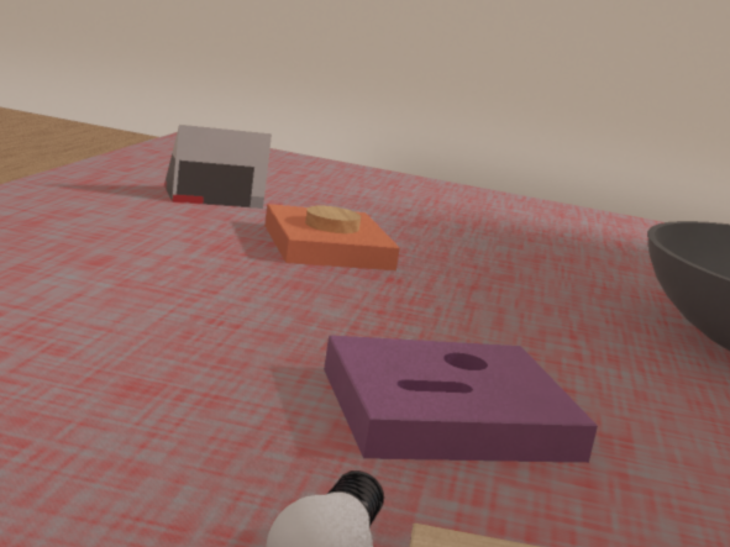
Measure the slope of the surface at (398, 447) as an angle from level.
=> 90 degrees
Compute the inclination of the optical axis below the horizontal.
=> 16 degrees
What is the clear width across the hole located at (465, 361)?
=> 1.4 centimetres
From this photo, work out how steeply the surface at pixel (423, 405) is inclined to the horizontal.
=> 0 degrees
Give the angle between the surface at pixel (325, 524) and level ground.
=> 30 degrees
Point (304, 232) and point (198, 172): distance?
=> 9.1 centimetres
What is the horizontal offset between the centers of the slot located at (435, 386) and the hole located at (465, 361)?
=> 2.6 centimetres
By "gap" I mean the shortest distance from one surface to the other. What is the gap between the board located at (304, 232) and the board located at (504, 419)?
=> 11.5 centimetres
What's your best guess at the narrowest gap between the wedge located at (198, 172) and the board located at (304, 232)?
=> 3.4 centimetres
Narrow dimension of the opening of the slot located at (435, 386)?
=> 0.8 centimetres
